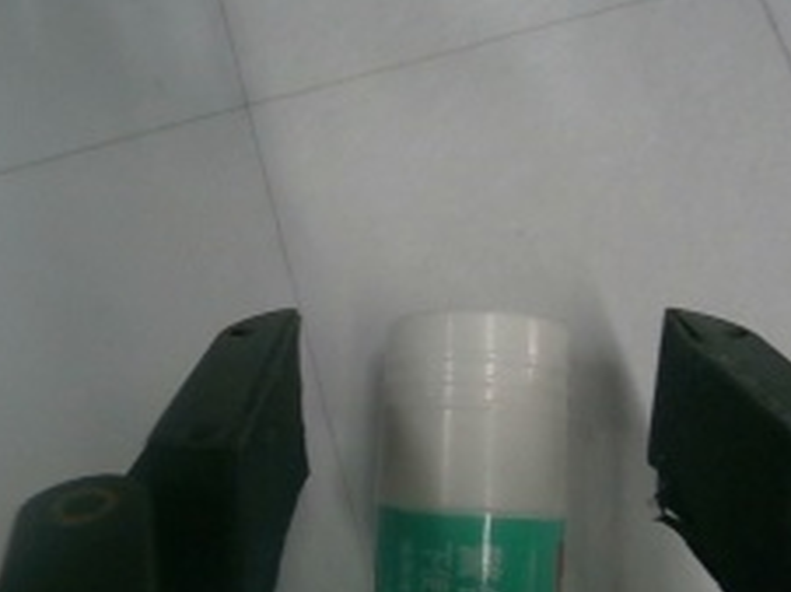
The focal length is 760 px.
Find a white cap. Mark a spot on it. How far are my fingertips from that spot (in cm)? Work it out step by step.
Where the fingertips would meet: at (472, 369), depth ≈ 11.2 cm
White cap: at (477, 362), depth ≈ 9.3 cm
Ahead = object depth - fingertip depth = 9.3 - 11.2 = -1.9 cm
Right of the fingertips ≈ -0.1 cm
Down from the fingertips ≈ -0.2 cm
Distance = sqrt(ahead^2 + right^2 + down^2) = sqrt((-1.9)^2 + (-0.1)^2 + (-0.2)^2) = 1.9 cm
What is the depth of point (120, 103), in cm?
13.0
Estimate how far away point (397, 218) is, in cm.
12.5
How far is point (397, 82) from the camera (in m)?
0.130
